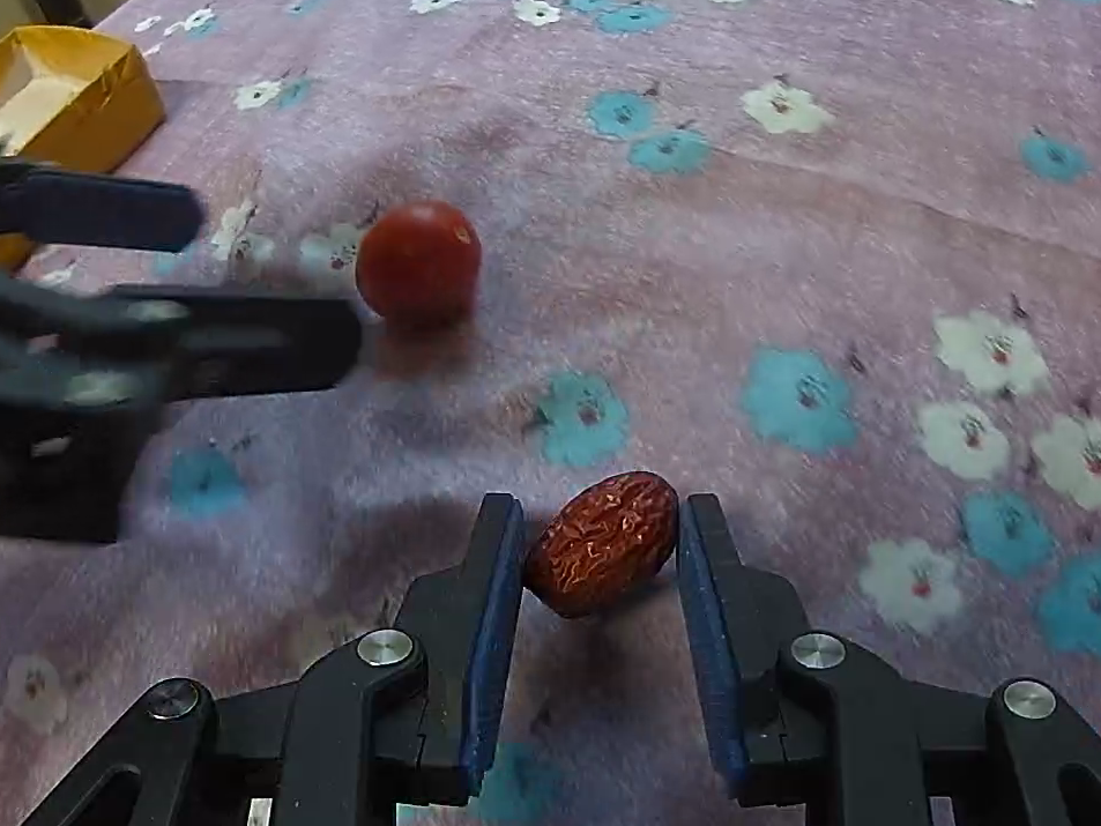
1. If this photo were mirrored horizontally, would the wrinkled red date appear to the left or right of the tomato located at 421,255?
left
2. Cropping steadily from the right border, which object starts losing pixels first: the wrinkled red date or the tomato located at 421,255?
the wrinkled red date
3. Sliding a ruler held flat across the picture from its top edge downward, which of the wrinkled red date or the tomato located at 421,255 does the ruler reach first?
the tomato
4. If the image were flipped top to bottom before planning, on which side, left or right, would the yellow box located at 74,99 appear?
left
5. Pulling the yellow box located at 74,99 toward the side edge of the photo it's closest to: left or right?
left
